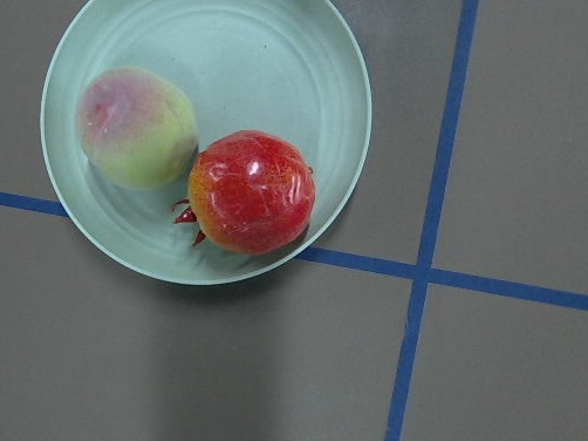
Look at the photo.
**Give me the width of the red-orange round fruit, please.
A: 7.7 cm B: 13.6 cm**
A

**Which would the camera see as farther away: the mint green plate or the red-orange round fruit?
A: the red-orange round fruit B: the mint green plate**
B

